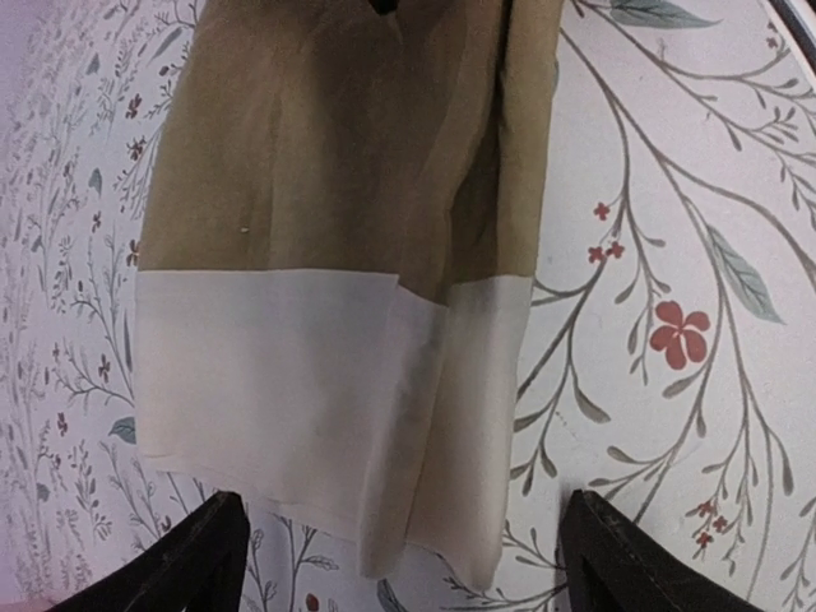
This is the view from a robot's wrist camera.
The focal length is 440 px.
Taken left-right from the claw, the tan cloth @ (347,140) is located 17mm left.
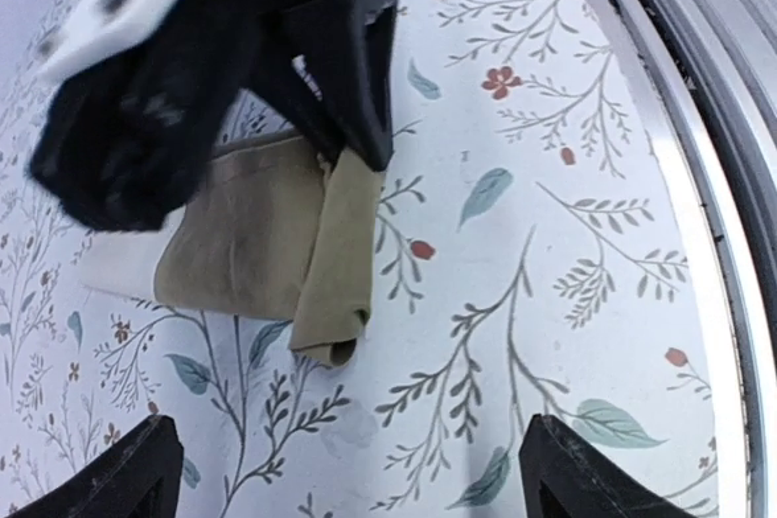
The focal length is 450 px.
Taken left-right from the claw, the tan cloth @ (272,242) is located 33mm left.
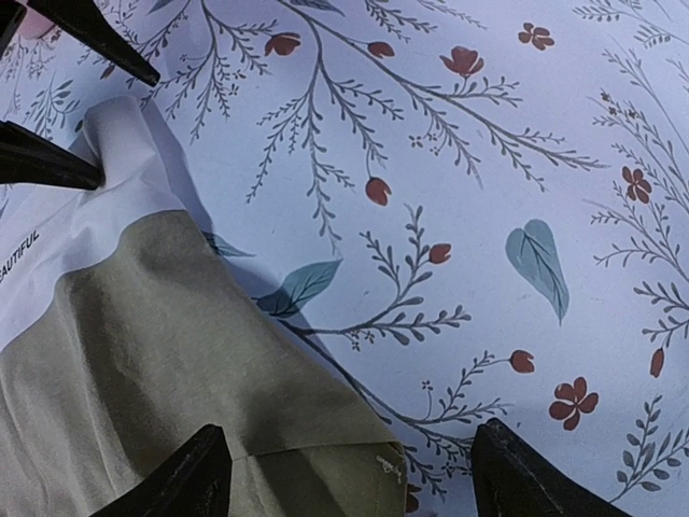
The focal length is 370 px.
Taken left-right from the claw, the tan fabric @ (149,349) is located 69mm left.
